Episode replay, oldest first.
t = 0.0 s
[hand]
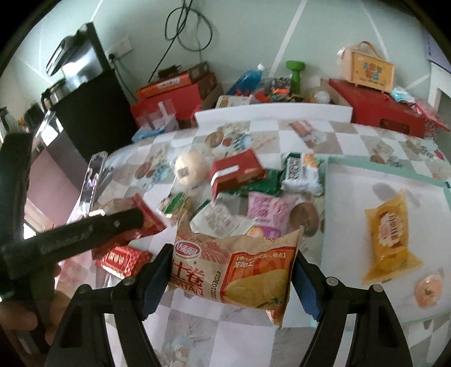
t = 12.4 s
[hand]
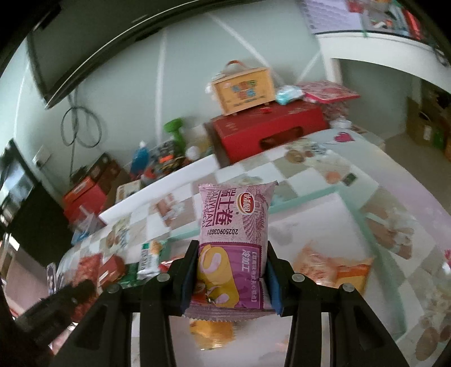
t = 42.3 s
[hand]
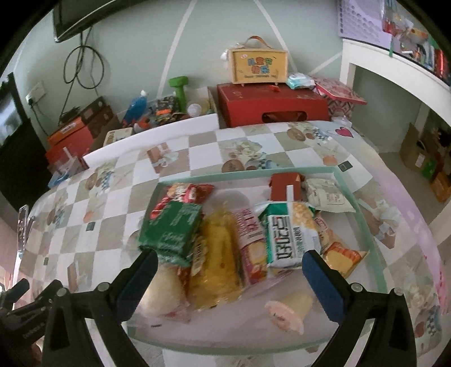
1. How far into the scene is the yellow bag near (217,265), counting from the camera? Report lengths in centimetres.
14.9cm
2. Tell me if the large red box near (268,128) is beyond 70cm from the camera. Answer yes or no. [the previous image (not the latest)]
no
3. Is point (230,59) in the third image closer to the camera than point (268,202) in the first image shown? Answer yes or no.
no
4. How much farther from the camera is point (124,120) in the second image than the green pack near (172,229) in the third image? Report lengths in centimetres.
40.1cm
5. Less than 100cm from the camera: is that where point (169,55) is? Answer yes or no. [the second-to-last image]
yes
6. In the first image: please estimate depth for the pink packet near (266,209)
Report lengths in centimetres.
19.2cm
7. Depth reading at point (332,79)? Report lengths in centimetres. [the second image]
49.8cm
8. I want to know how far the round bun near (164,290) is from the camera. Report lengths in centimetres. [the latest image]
13.6cm
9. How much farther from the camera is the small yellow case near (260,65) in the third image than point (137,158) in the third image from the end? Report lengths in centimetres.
6.3cm
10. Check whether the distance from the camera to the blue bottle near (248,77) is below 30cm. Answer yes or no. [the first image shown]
no
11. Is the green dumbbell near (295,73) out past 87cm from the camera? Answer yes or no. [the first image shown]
no
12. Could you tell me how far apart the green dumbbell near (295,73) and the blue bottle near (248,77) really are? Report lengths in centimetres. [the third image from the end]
17.2cm
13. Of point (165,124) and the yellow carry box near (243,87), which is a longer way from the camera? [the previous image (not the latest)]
point (165,124)
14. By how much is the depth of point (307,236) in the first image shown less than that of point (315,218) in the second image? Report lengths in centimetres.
4.0cm
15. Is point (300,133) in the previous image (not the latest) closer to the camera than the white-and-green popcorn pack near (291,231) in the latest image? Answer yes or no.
no
